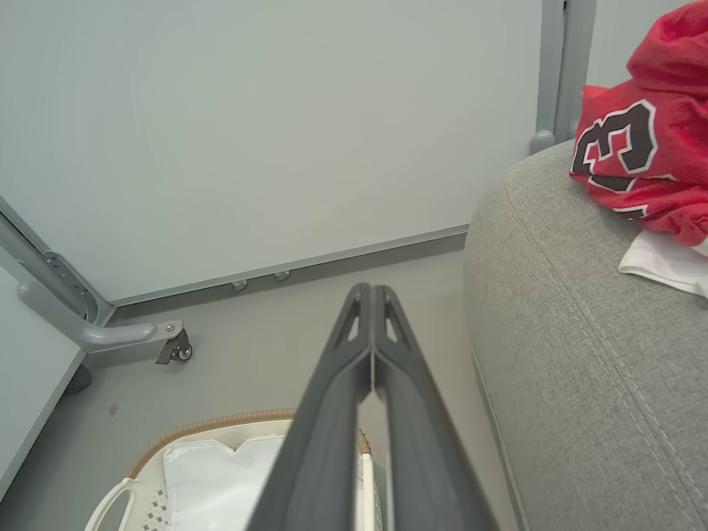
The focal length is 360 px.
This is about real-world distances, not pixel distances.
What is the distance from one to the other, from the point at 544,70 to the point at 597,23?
0.088m

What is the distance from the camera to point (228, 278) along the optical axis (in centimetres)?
79.8

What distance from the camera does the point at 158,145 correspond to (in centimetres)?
60.1

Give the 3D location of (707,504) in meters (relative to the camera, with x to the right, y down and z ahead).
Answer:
(0.152, 0.102, 0.143)

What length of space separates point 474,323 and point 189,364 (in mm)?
592

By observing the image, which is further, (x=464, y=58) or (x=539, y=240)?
(x=464, y=58)

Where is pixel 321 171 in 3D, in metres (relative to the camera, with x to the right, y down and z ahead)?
(-0.058, -0.168, 0.642)

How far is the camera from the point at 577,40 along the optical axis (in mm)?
516

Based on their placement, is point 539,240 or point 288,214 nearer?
point 539,240

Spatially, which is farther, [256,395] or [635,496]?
[256,395]

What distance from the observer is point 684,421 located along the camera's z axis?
0.163 metres

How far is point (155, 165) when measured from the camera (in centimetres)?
62.3

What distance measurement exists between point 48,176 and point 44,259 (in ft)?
0.662

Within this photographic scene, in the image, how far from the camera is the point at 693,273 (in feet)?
0.644

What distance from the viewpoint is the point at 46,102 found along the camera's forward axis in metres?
0.546

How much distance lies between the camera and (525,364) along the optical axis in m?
0.260

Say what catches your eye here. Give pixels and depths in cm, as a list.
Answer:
- clothing (706, 125): 17.4 cm
- seat (625, 383): 18.9 cm

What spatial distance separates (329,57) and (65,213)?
575 millimetres
